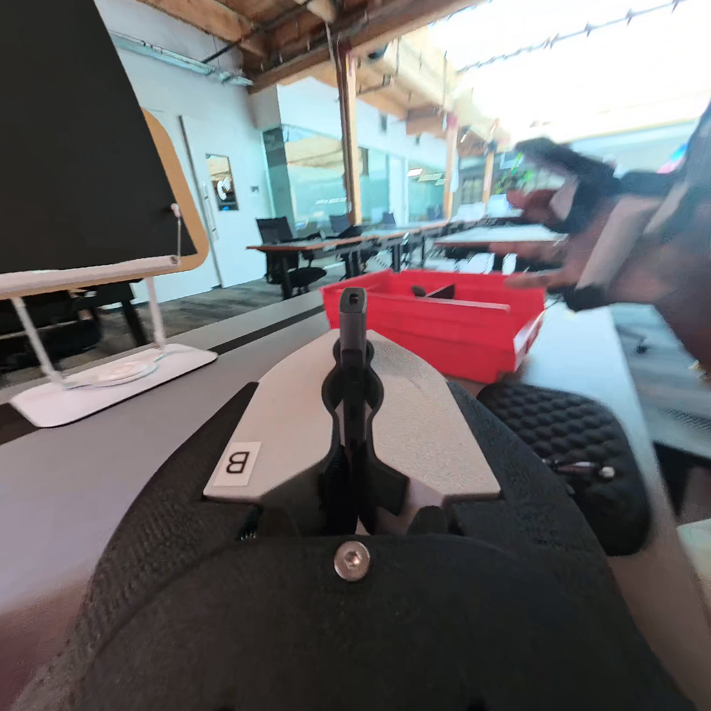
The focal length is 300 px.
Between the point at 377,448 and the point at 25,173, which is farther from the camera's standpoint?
the point at 25,173

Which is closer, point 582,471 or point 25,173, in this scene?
point 582,471

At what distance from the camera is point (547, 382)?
367mm

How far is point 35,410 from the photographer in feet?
1.226

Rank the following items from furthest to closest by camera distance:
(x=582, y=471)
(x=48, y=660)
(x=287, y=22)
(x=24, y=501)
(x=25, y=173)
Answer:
1. (x=287, y=22)
2. (x=25, y=173)
3. (x=24, y=501)
4. (x=582, y=471)
5. (x=48, y=660)

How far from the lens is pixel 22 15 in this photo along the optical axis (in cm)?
34.8

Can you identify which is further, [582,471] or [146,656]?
[582,471]

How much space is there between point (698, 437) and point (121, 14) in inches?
228.58

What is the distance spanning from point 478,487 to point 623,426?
32.3 centimetres

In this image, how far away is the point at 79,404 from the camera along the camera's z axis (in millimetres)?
381

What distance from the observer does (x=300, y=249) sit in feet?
7.849

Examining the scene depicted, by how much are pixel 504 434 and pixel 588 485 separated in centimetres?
19.2

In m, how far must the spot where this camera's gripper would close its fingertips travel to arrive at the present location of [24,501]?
0.320

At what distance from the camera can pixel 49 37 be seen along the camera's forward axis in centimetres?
36.3

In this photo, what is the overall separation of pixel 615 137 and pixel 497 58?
7.000 ft

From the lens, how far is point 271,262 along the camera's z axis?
9.844ft

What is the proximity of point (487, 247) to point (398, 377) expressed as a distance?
72.62 inches

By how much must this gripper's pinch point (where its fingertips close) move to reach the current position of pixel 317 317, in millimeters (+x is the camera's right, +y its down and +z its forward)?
(-87, -80, 555)

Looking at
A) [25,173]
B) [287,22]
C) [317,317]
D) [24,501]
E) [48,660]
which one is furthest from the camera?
[287,22]

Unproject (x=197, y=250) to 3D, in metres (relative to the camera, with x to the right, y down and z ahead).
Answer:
(-0.258, -0.171, 0.486)

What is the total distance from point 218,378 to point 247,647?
438 millimetres

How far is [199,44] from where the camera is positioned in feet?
13.388

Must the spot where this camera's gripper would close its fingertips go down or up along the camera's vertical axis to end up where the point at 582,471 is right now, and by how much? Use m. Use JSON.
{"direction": "down", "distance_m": 0.094}

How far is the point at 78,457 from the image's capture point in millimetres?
293

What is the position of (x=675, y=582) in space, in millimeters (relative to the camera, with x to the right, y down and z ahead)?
(179, 127, 167)

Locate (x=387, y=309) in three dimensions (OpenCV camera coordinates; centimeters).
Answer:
(4.3, -6.2, 40.5)

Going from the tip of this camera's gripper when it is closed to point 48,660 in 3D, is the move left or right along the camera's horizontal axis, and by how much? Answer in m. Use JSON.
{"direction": "left", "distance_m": 0.155}
